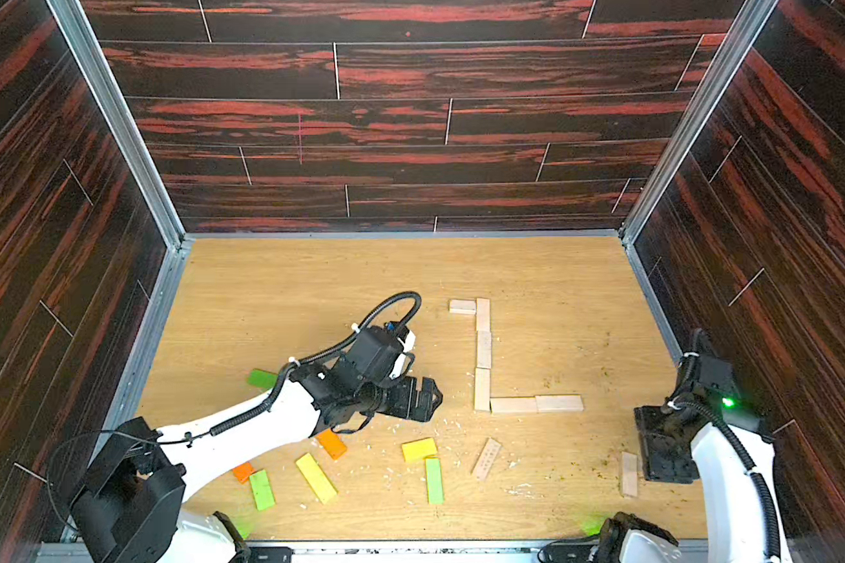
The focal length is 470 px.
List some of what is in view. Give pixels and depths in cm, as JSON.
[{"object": "natural wood block diagonal", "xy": [511, 405], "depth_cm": 91.5}, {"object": "natural wood block body", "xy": [482, 375], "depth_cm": 96.0}, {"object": "natural wood block printed", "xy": [488, 458], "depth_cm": 85.2}, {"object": "natural wood block neck", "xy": [484, 343], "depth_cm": 100.6}, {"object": "short yellow block", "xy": [421, 449], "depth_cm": 86.6}, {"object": "yellow block", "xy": [311, 469], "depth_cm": 84.4}]
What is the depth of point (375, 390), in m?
0.681
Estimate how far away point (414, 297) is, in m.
0.673
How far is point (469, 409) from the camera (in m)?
0.921
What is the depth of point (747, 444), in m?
0.503
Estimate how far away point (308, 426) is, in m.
0.565
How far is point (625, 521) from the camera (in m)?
0.667
